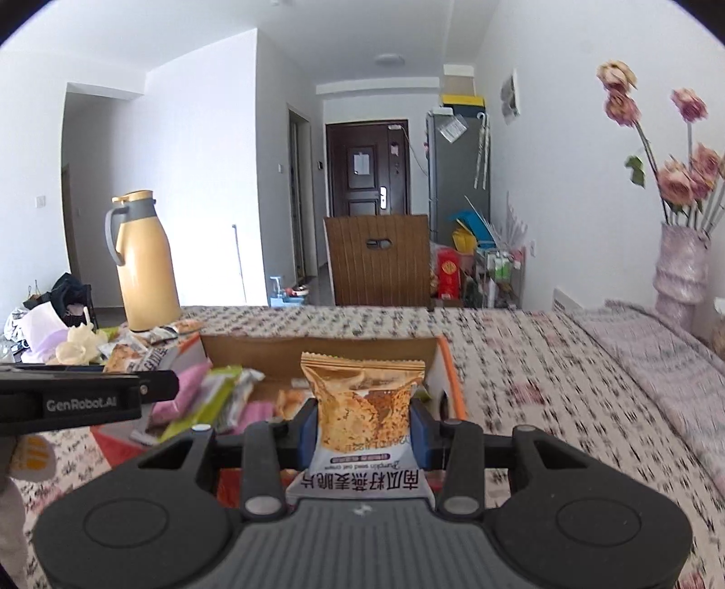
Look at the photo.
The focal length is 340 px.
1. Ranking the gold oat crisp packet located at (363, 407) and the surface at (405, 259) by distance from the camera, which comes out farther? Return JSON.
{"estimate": "surface at (405, 259)"}
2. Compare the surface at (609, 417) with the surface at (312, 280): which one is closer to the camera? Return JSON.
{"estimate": "surface at (609, 417)"}
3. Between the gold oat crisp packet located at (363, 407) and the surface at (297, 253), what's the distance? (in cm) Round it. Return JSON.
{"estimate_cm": 372}
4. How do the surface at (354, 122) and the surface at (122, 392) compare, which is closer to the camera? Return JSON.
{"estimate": "surface at (122, 392)"}
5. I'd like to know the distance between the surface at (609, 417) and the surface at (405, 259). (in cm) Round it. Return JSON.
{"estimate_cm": 98}
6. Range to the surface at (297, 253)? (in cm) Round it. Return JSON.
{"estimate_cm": 367}
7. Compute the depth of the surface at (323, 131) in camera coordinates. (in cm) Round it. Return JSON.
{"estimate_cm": 417}
